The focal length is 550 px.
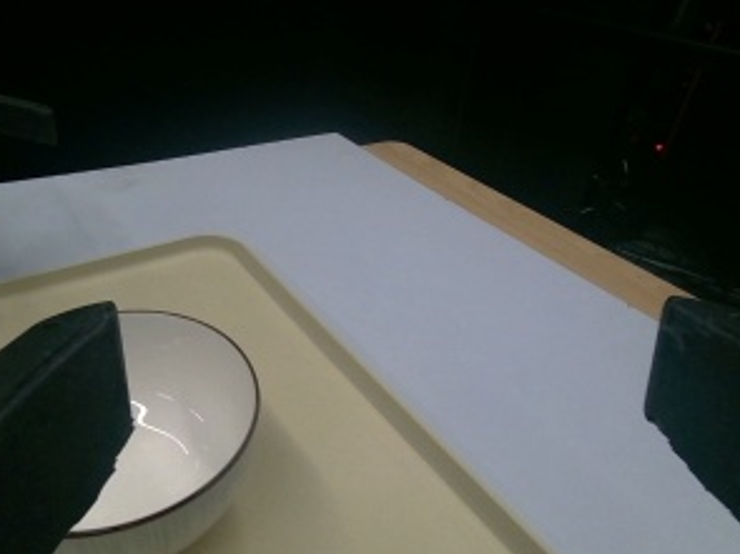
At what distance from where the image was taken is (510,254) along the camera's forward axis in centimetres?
47.2

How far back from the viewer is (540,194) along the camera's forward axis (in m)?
1.732

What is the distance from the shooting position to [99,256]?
1.241 ft

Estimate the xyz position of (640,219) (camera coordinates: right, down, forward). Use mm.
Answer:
(974, -208, 2023)

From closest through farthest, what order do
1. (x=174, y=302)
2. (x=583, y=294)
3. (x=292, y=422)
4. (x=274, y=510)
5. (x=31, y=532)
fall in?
(x=31, y=532)
(x=274, y=510)
(x=292, y=422)
(x=174, y=302)
(x=583, y=294)

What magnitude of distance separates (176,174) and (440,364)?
0.341 m

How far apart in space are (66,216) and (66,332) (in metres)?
0.431

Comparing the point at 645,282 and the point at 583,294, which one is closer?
the point at 583,294

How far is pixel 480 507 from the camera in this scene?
0.843ft

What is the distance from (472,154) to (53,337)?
1778 mm

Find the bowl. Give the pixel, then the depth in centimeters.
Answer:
[184, 397], 23.4 centimeters

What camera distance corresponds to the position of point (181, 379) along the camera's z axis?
240mm

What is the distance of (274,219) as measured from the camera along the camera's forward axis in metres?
0.480

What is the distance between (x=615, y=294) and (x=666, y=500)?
8.65 inches

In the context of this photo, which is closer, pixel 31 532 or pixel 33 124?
pixel 31 532

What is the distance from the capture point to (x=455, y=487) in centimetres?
26.7

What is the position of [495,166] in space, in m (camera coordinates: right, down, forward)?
(0.397, -0.352, 1.767)

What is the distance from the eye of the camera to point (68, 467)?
0.223ft
